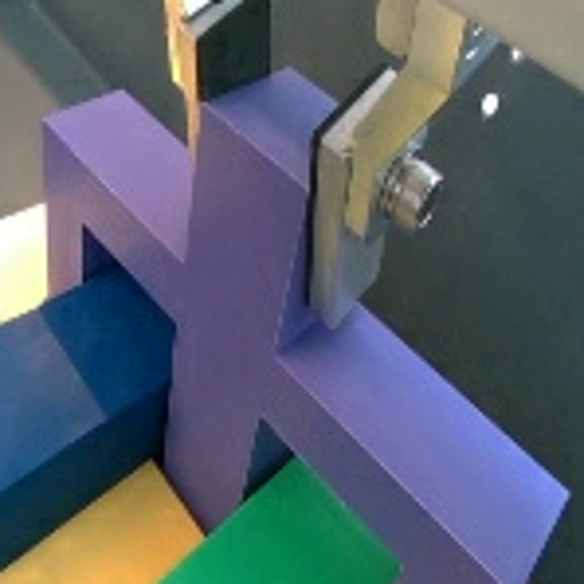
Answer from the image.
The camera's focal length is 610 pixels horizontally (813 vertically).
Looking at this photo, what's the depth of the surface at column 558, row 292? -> Close to 263 millimetres.
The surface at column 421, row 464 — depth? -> 131 millimetres, roughly.
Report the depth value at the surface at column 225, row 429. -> I'd say 160 millimetres.
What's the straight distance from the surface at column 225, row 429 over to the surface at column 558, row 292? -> Roughly 167 millimetres.
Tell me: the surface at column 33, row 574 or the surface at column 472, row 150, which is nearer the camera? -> That would be the surface at column 33, row 574.
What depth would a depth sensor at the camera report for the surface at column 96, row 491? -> About 171 millimetres from the camera.
